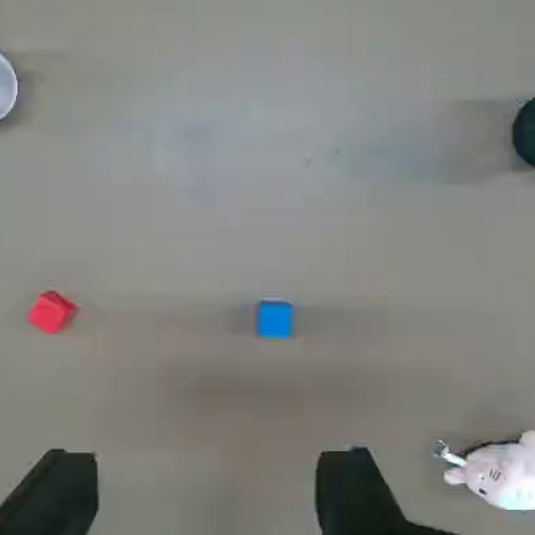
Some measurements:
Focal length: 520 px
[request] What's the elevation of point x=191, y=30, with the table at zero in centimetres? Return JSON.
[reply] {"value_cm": 0.0}
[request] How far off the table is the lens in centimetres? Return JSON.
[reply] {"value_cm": 59.9}
